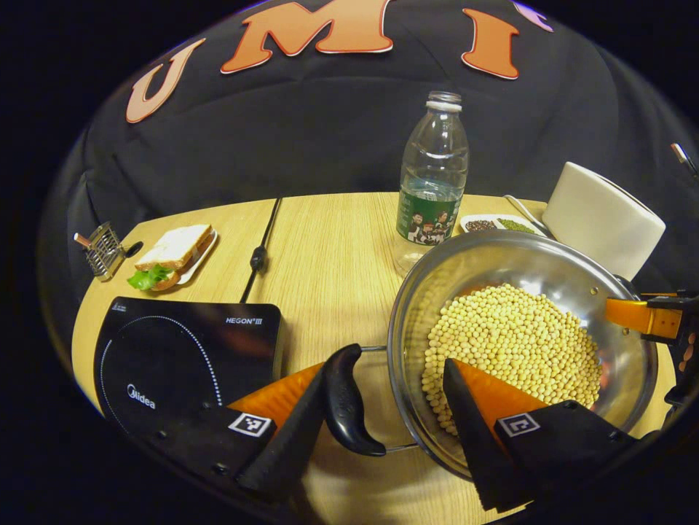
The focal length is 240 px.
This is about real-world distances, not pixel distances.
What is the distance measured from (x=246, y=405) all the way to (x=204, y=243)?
368 millimetres

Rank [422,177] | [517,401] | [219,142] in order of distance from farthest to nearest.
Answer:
[219,142] → [422,177] → [517,401]

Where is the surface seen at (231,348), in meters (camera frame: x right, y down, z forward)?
(-0.104, 0.081, 0.169)

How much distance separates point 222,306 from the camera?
209 millimetres

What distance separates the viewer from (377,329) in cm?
24.7

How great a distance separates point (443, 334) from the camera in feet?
0.675

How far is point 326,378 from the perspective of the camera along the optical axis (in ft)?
0.411

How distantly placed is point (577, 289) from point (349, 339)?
29.1 cm

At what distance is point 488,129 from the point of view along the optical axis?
414 mm

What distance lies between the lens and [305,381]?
122mm

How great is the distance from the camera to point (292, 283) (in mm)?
310

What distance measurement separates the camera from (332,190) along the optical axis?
1.897 ft

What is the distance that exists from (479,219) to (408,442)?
16.76 inches

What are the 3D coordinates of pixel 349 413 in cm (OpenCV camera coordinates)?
(-0.4, 9.5, 10.4)

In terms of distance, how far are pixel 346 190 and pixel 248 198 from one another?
27.4cm

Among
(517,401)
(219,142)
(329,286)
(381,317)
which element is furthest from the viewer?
(219,142)

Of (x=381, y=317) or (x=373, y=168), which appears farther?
(x=373, y=168)

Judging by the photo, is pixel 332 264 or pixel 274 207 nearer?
pixel 332 264

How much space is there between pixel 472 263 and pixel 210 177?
0.670m

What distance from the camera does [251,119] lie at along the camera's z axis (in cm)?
41.8

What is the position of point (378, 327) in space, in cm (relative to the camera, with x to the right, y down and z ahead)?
(3.1, 8.2, 24.9)

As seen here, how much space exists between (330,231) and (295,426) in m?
0.356

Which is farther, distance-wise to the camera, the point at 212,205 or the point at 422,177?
the point at 212,205
